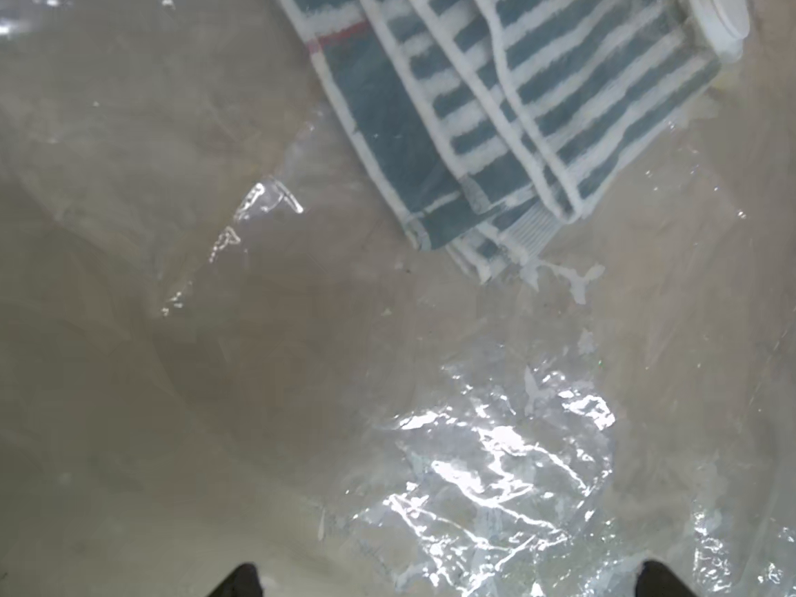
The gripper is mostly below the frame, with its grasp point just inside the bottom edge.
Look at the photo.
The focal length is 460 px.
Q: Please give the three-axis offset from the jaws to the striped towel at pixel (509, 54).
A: To touch the striped towel, the robot must shift its gripper 0.9 in to the right, 3.8 in up and 6.6 in forward.
